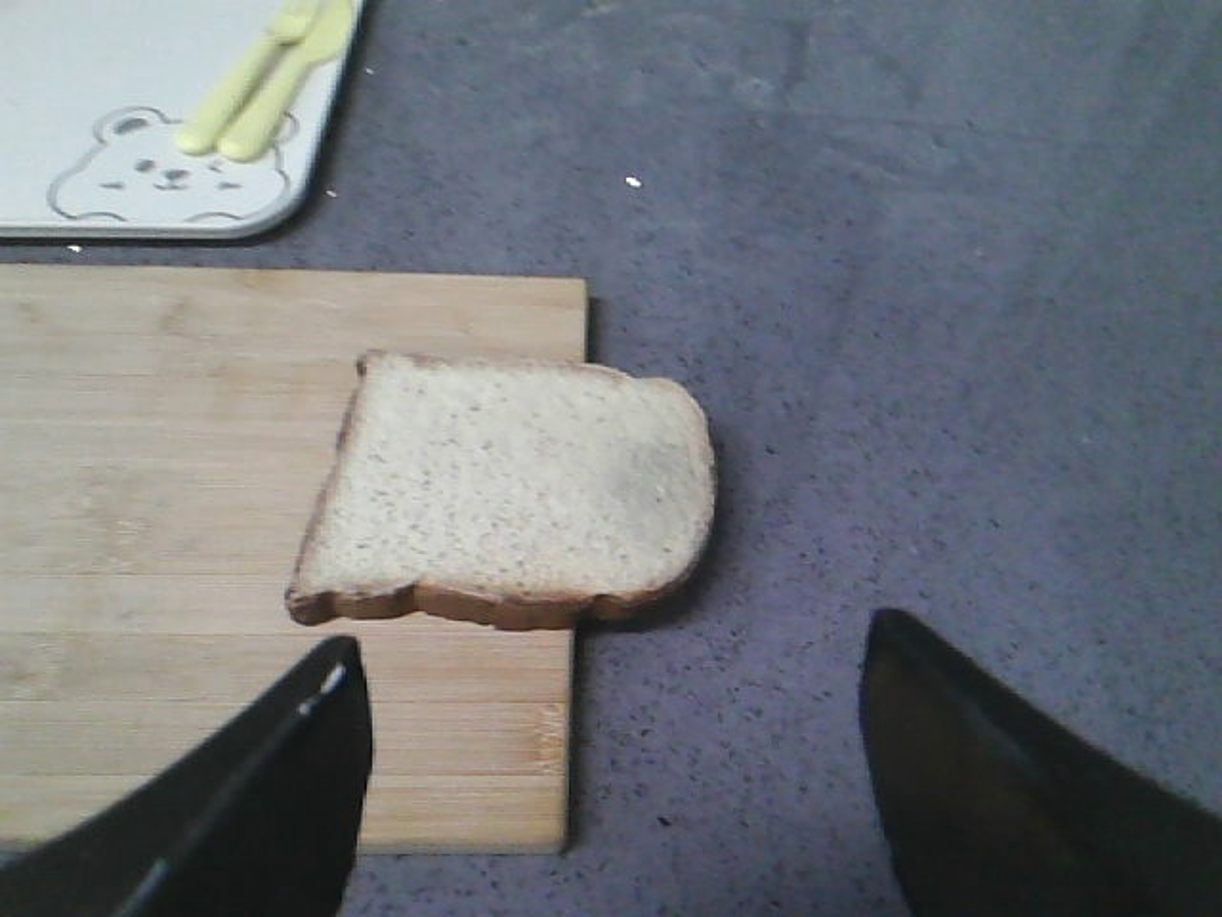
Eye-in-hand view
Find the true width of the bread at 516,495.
5.3in.
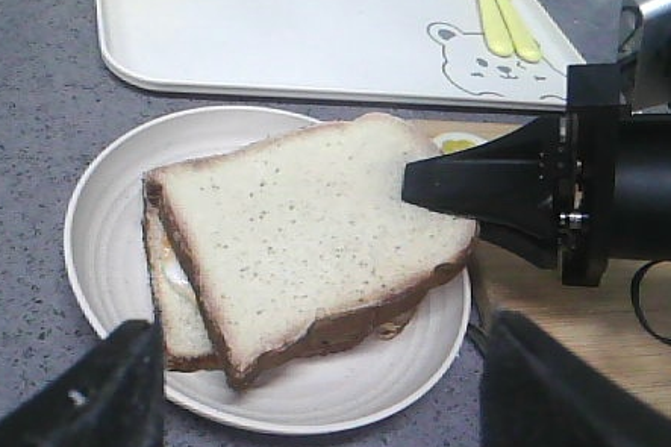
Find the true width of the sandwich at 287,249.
5.2in.
